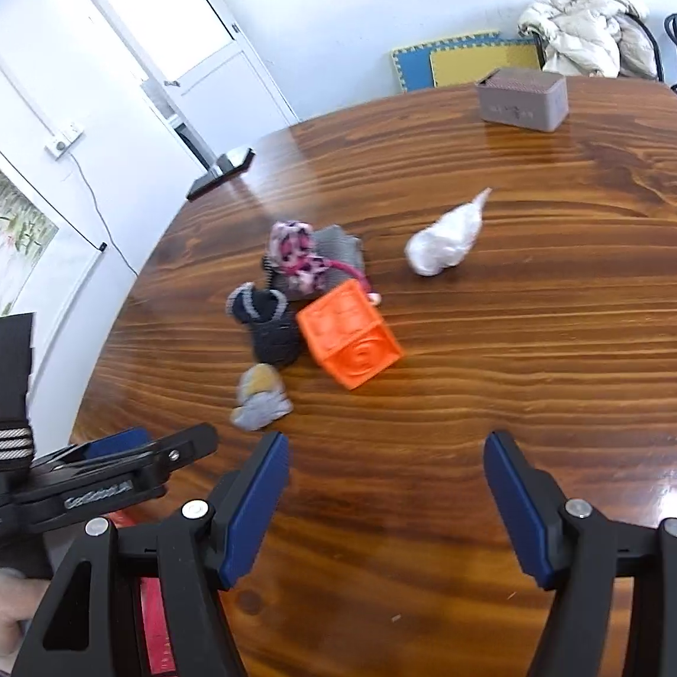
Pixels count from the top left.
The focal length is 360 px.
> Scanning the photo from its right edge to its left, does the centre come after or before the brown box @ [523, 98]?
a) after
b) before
a)
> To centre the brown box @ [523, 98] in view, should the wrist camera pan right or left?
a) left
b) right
b)
